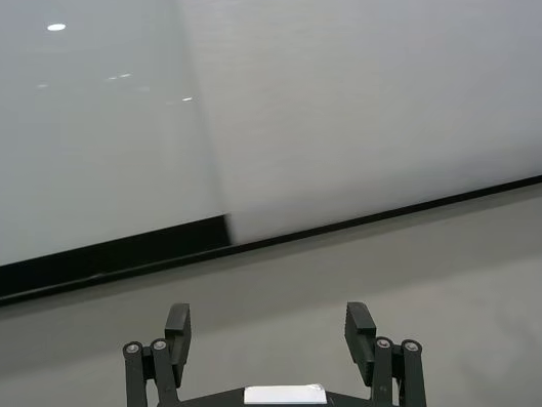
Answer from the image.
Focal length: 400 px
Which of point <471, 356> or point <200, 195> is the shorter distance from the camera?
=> point <200, 195>
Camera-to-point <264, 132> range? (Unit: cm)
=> 52.0 cm
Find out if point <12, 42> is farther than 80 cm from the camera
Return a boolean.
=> false
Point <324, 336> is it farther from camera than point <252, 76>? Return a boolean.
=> true
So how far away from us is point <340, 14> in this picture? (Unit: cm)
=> 54.8 cm
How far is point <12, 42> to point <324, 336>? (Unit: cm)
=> 55.0 cm
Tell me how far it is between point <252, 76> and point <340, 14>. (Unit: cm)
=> 15.5 cm
